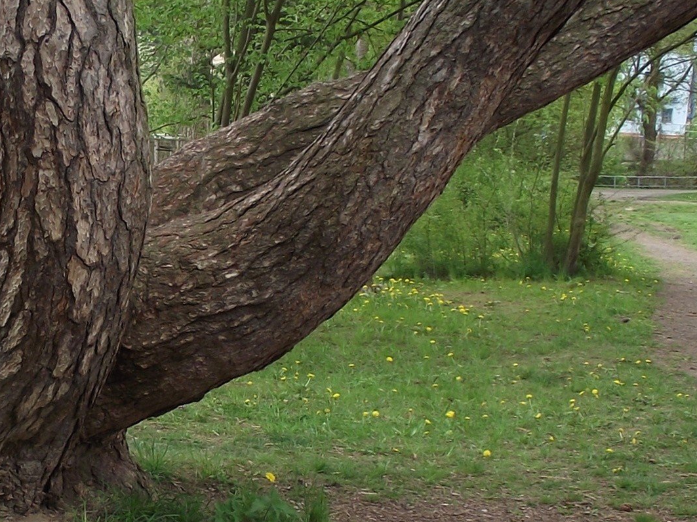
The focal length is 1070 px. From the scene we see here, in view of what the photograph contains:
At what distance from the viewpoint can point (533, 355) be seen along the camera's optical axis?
10.4 metres

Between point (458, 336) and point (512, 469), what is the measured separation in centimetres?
452

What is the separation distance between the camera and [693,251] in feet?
72.6

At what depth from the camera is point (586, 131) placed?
16417mm

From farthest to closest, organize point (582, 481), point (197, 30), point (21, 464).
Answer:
point (197, 30), point (582, 481), point (21, 464)

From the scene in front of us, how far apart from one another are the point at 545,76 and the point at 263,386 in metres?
4.32

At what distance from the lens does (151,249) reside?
161 inches

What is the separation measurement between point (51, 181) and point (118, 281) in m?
0.47

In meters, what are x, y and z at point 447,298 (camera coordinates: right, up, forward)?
(1.22, -0.47, 13.76)

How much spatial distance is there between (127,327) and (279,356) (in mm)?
625

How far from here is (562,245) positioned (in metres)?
16.6

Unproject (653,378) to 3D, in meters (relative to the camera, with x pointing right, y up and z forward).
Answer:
(2.58, -1.00, 9.65)

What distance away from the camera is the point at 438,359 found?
988 cm

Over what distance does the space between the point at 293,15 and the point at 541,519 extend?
6.31 m

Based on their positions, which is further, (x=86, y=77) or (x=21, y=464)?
(x=21, y=464)

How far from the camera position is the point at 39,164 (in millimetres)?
3276

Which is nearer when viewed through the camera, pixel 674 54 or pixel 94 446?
pixel 94 446

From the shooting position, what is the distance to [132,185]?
3.52 metres

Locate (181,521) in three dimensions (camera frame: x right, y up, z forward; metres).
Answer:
(-0.68, -1.05, 4.31)

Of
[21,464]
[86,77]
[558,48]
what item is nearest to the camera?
[86,77]

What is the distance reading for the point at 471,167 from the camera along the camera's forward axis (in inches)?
646

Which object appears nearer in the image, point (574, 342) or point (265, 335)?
point (265, 335)

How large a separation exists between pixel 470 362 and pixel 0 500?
6.48 meters
